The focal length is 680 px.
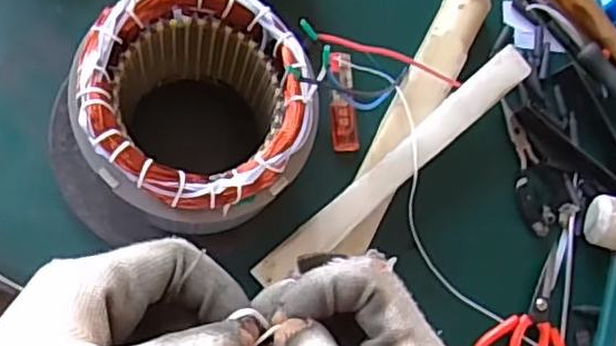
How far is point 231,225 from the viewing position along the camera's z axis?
22.65 inches

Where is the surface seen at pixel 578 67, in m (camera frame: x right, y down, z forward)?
(0.255, -0.099, 0.640)

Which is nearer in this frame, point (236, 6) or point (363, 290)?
point (363, 290)

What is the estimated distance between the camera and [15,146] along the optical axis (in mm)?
564

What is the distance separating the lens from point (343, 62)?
0.61 meters

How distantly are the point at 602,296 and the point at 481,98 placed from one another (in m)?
0.21

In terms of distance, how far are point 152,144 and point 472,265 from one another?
32.1cm

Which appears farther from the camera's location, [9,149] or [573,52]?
[573,52]

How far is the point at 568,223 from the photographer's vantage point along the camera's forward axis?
2.032 feet

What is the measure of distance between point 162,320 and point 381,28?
1.440 ft

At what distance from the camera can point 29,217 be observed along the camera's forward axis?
563 millimetres

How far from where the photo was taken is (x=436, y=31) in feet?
2.02

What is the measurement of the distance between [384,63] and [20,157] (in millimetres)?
316

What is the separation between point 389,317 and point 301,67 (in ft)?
0.72

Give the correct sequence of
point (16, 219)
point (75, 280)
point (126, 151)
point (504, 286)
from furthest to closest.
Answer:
point (504, 286) > point (16, 219) > point (126, 151) > point (75, 280)

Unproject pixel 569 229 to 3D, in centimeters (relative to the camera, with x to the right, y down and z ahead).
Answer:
(24.4, 5.3, 62.0)

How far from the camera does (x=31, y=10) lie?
580 mm

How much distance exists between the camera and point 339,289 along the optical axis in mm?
251

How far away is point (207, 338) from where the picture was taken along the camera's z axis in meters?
0.23

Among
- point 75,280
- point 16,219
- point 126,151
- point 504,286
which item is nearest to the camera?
point 75,280

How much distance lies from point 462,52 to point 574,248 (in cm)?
20.9

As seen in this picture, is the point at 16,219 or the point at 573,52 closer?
the point at 16,219

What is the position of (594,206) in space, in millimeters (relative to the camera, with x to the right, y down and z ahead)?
(262, 31, 609)
